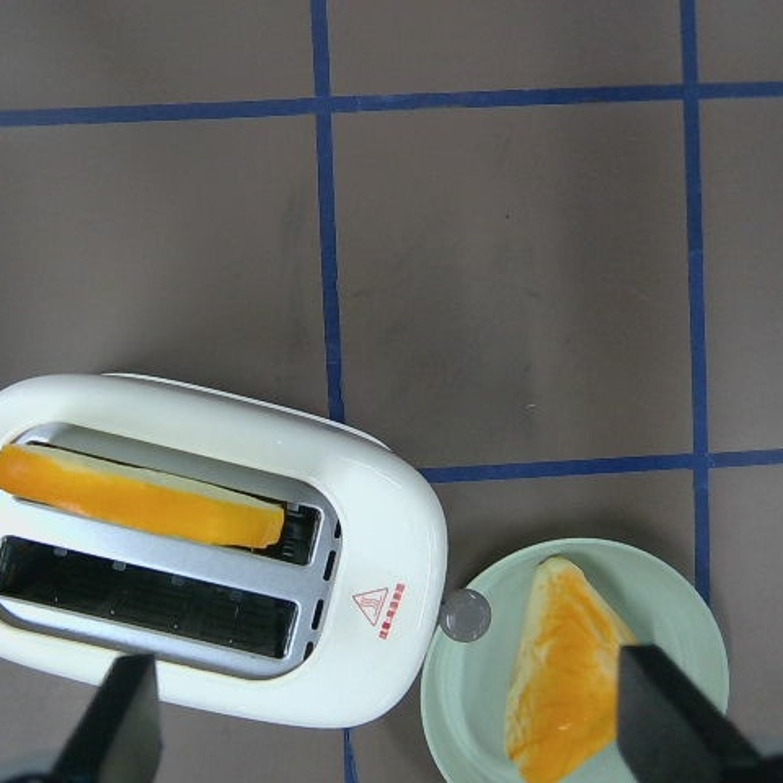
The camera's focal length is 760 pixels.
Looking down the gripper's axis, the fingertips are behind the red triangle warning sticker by 16.3cm.
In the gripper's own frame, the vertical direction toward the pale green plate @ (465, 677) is down.
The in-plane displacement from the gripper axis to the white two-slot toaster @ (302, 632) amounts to 2.3cm left and 6.6cm down.
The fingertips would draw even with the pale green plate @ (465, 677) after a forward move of 32.2cm.
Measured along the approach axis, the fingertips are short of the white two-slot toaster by 16.5cm.
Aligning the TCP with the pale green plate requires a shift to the right.
